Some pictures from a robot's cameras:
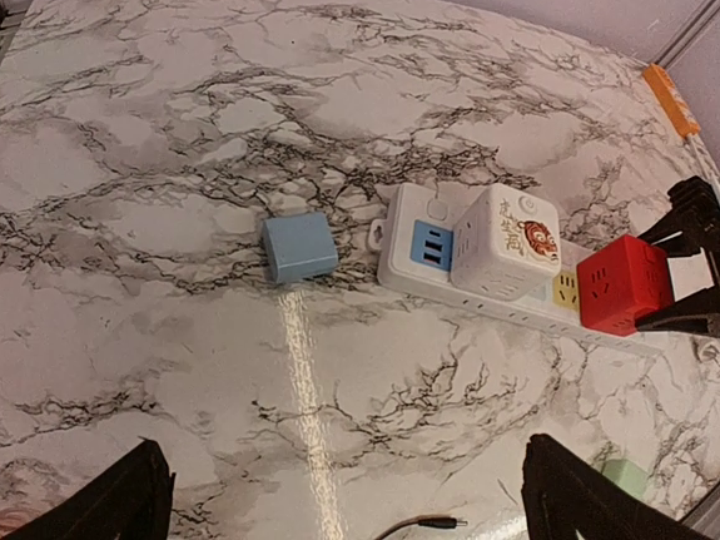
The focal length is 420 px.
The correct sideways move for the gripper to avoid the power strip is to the left.
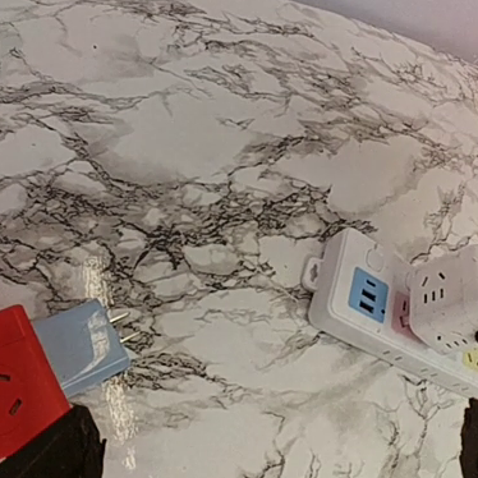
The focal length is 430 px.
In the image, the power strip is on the right.
